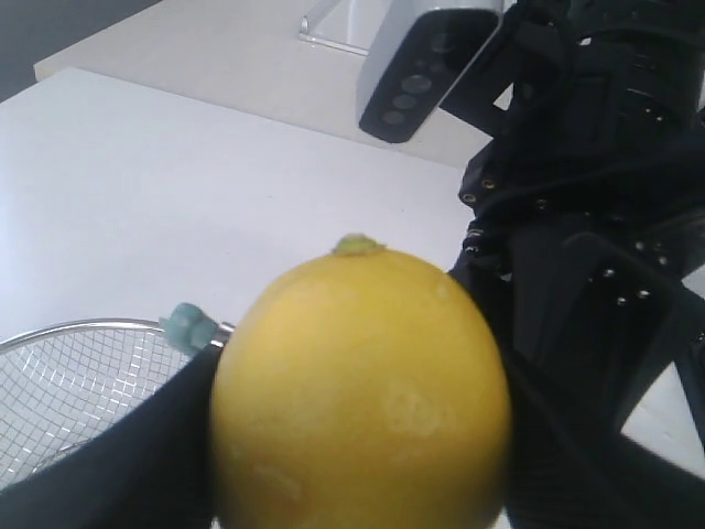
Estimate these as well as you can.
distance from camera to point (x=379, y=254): 4 in
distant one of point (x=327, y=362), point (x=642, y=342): point (x=642, y=342)
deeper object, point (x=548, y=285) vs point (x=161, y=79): point (x=161, y=79)
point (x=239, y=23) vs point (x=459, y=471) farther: point (x=239, y=23)
